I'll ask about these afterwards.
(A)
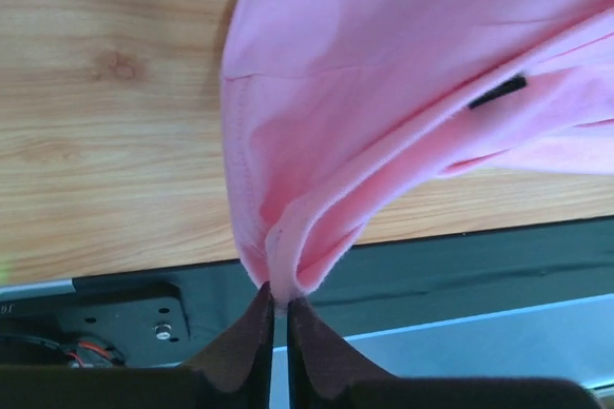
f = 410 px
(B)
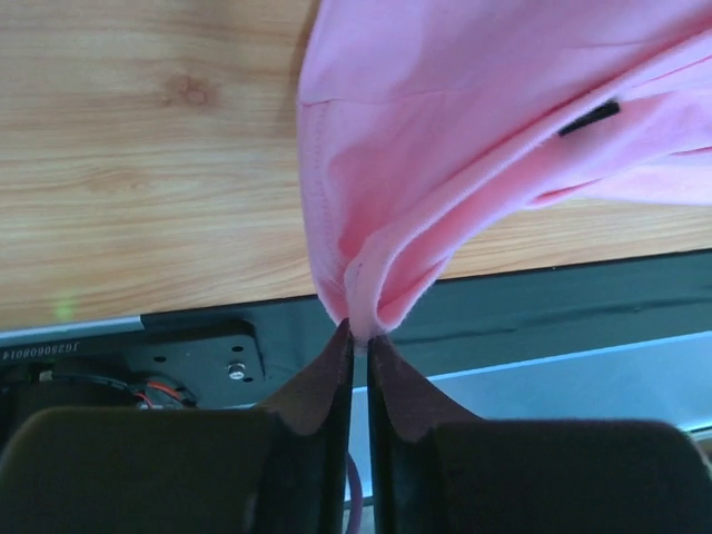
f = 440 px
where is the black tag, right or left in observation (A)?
Right.
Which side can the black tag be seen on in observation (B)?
Right.
